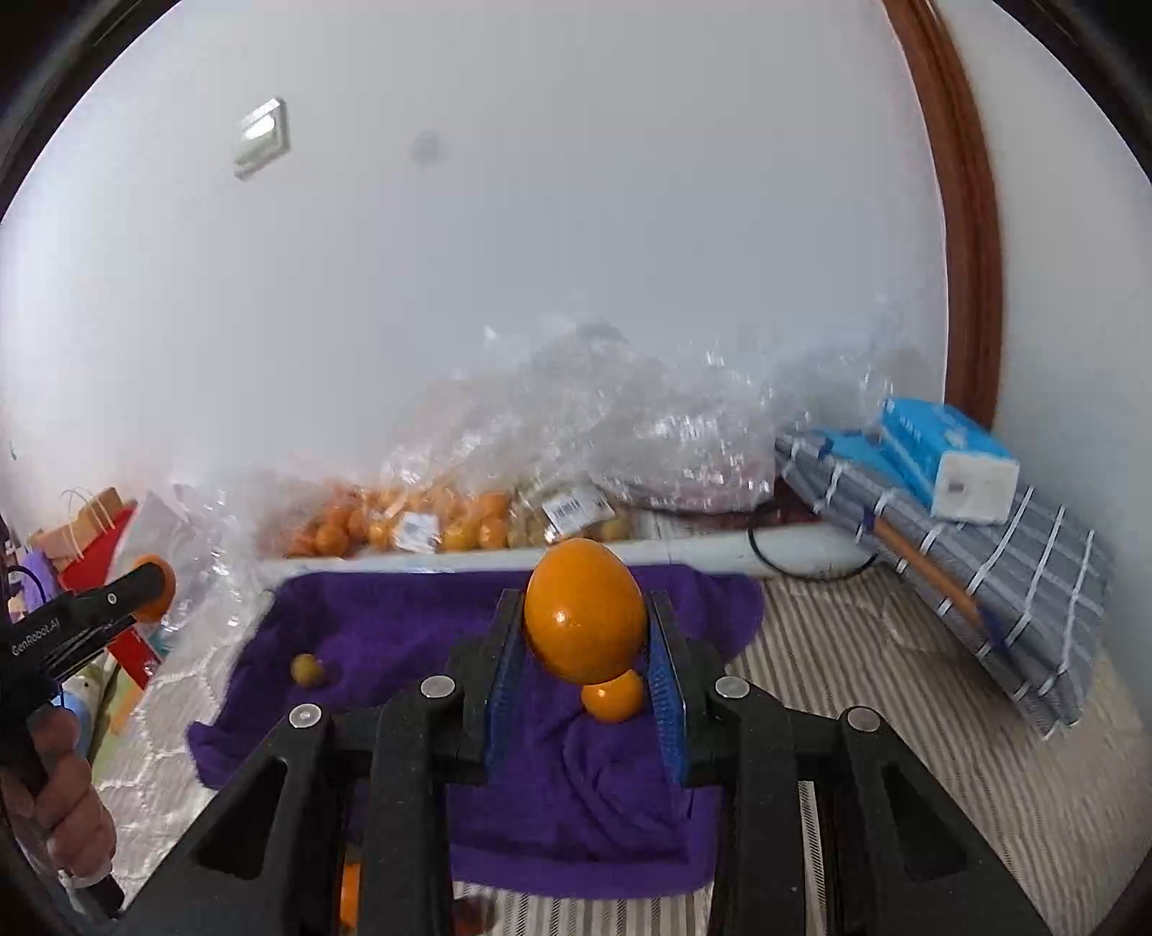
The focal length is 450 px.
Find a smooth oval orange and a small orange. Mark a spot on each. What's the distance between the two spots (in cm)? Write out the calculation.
Smooth oval orange: pixel (585, 615), depth ≈ 10.2 cm
Small orange: pixel (618, 700), depth ≈ 22.0 cm
Gap across the image ≈ 8.6 cm
Depth gap = 22.0 − 10.2 = 11.8 cm
Distance = √(gap across the image² + depth gap²) = √(8.6² + 11.8²) = 14.6 cm
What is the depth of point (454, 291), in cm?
40.2
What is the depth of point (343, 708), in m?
0.26
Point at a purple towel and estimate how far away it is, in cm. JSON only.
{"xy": [582, 813], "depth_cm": 18.0}
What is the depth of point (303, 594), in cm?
32.5
